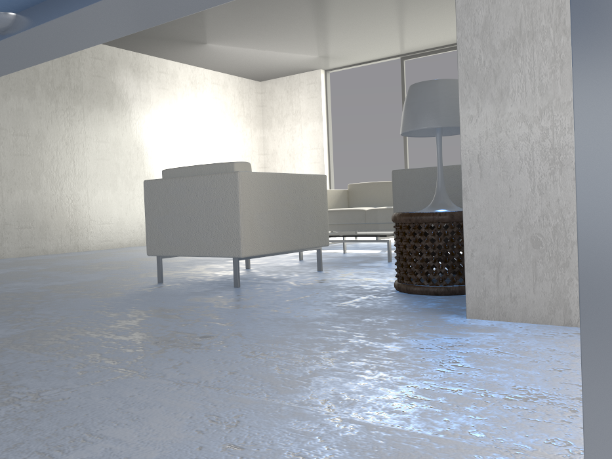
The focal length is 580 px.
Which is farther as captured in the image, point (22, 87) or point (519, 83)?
point (22, 87)

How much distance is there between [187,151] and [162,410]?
730cm

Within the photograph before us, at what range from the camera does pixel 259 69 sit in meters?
8.63

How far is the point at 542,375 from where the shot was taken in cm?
129

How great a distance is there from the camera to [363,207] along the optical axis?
5982 mm

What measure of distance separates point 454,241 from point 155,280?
1839 millimetres

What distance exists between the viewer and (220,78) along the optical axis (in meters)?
8.73

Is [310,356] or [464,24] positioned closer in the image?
[310,356]

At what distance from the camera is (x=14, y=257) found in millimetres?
6184

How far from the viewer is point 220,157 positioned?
8.71 metres

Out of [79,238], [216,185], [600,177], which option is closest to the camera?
[600,177]

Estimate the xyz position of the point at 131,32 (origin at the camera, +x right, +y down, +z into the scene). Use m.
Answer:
(-0.31, -0.35, 1.04)

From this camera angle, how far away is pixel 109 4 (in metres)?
0.90

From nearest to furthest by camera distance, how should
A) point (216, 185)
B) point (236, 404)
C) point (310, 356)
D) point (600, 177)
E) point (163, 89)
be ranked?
point (600, 177), point (236, 404), point (310, 356), point (216, 185), point (163, 89)

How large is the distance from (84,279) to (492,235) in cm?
271

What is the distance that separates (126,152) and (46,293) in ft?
14.9

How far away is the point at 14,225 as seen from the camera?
6.18m

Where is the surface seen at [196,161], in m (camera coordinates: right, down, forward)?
(-1.57, -0.97, 8.31)

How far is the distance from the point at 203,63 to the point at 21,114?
9.01 ft

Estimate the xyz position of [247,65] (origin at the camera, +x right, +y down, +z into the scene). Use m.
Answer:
(-0.84, -2.37, 8.36)

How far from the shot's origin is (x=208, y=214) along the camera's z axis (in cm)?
306

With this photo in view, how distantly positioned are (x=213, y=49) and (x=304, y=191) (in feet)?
15.7

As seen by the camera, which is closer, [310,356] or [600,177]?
[600,177]
